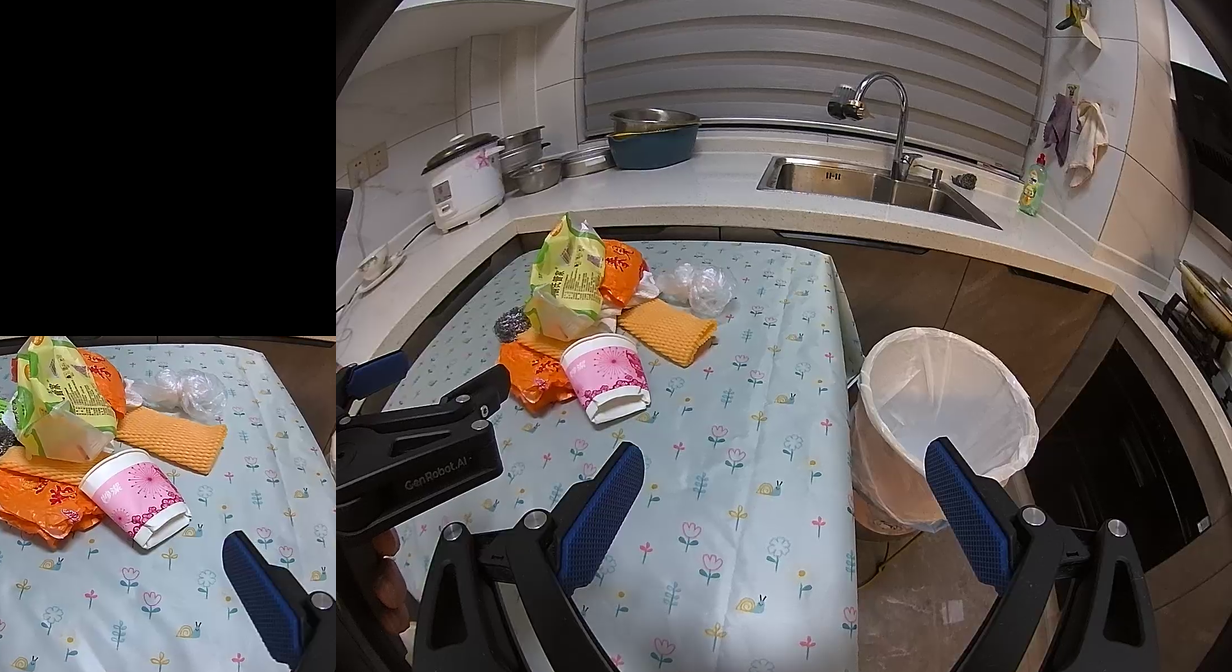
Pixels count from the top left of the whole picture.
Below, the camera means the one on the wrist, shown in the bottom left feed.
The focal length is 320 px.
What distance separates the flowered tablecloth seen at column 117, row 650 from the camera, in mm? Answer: ~236 millimeters
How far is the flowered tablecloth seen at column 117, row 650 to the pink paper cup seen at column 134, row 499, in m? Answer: ~0.133 meters
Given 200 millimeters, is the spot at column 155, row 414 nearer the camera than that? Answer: no
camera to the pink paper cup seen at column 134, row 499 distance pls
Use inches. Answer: ~11.2 inches
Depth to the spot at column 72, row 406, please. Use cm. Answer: ~27.5 centimeters
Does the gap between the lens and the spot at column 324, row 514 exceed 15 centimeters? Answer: yes
